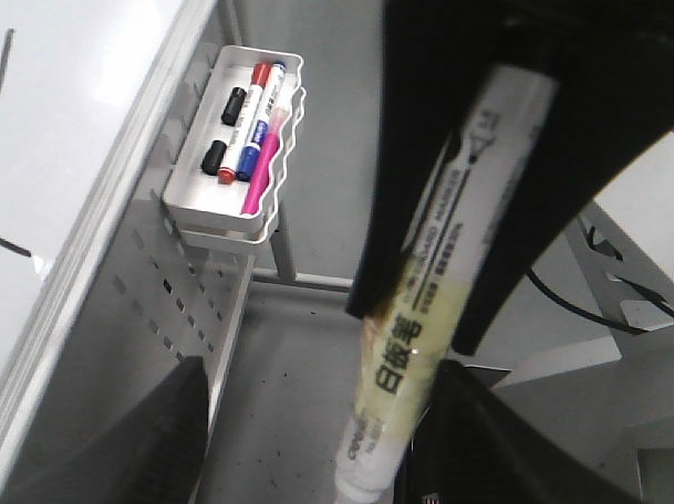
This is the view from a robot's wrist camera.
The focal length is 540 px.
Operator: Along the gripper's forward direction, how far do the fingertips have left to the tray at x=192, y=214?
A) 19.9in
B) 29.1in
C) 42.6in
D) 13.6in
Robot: D
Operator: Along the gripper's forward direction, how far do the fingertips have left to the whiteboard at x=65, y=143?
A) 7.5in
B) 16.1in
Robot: A
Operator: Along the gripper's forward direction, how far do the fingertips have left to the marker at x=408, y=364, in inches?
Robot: 0.6in
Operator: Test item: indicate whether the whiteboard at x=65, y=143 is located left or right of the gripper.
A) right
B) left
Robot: B
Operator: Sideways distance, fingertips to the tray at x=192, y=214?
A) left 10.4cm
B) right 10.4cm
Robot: A
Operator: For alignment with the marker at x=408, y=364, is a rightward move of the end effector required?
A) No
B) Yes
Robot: B
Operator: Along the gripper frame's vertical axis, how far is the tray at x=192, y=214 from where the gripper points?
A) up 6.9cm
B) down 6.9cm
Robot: B
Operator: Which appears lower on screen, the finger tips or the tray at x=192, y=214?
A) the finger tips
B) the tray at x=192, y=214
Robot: A
